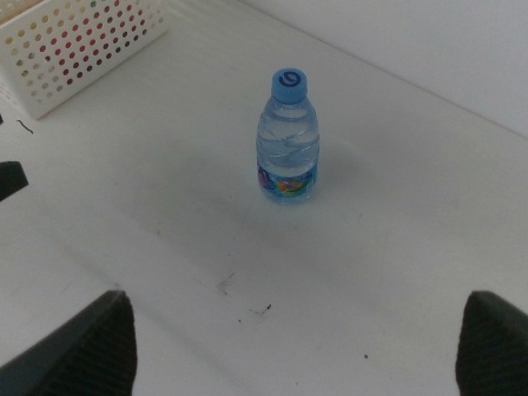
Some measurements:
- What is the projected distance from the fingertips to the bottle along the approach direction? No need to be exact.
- 376 mm
